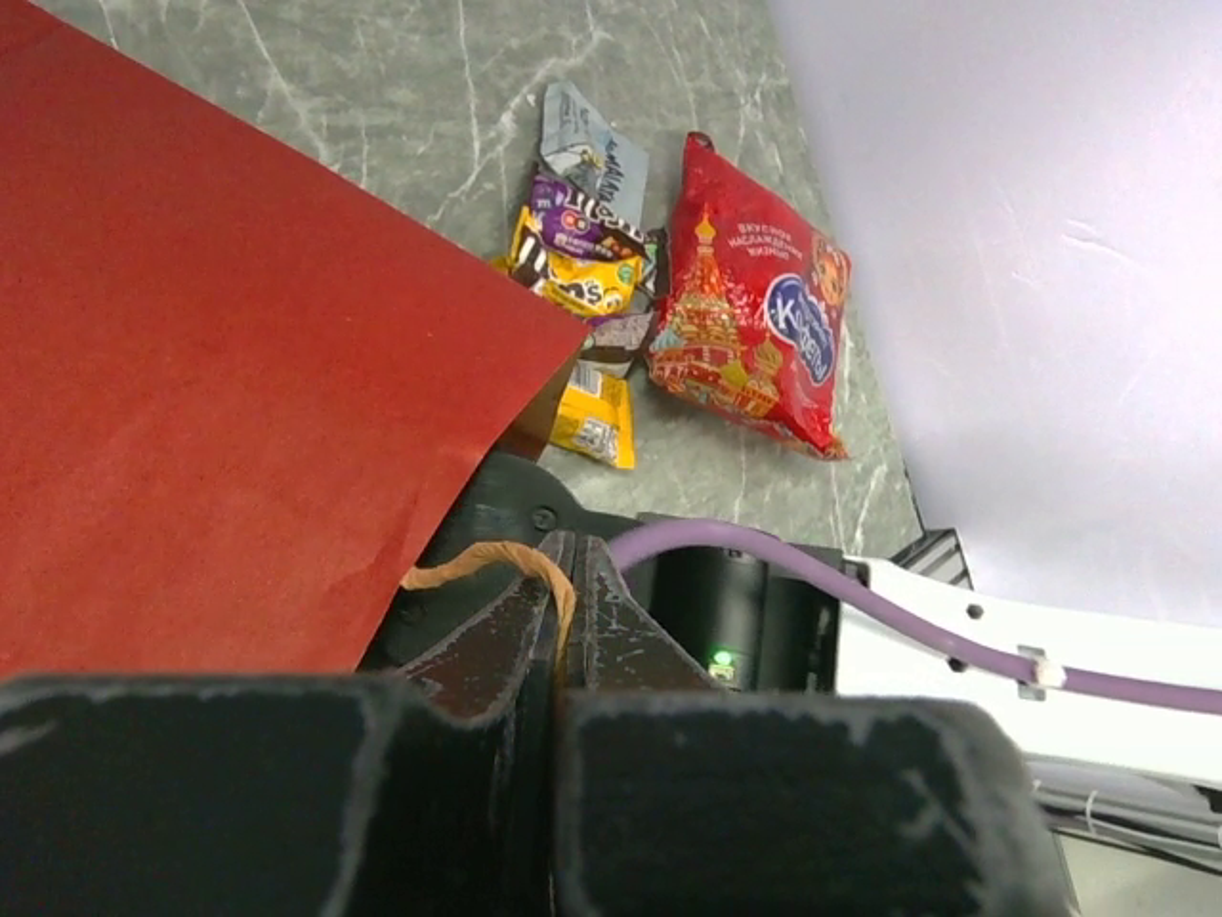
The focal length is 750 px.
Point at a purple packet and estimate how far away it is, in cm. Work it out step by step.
Location: (583, 230)
Opposite edges: (530, 198), (629, 257)
Span in pixels = √((629 − 530)² + (257 − 198)²) = 115 px
True span ≈ 7.8 cm
Depth = focal length × true span / span in pixels = 750 × 7.8 / 115 = 50.9 cm
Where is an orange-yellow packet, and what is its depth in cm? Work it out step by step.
Location: (592, 425)
Opposite edges: (589, 455), (616, 379)
Span in pixels = √((616 − 589)² + (455 − 379)²) = 81 px
True span ≈ 5.7 cm
Depth = focal length × true span / span in pixels = 750 × 5.7 / 81 = 52.8 cm
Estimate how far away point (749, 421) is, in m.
0.569
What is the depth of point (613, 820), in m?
0.031
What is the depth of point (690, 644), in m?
0.238
